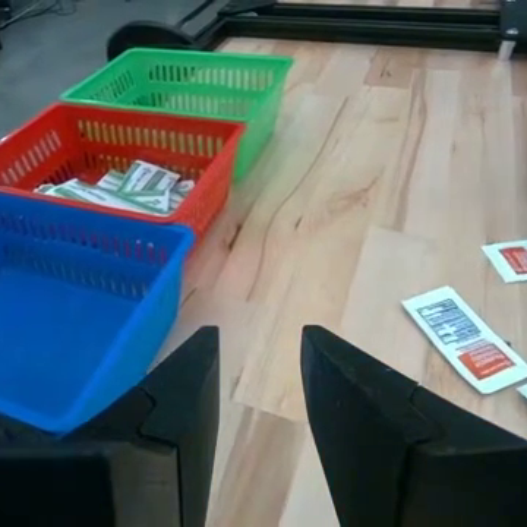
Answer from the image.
Comparing the green bin near (189, 82) with the blue bin near (9, 305), the object closer to the gripper's fingertips is the blue bin.
toward the green bin near (189, 82), the camera-relative depth direction for the thin white packet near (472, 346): farther
In this photo, the way the blue bin near (9, 305) must go, left or right, to reach the thin white packet is right.
The vertical direction in the picture that takes the thin white packet to the green bin near (189, 82) is up.
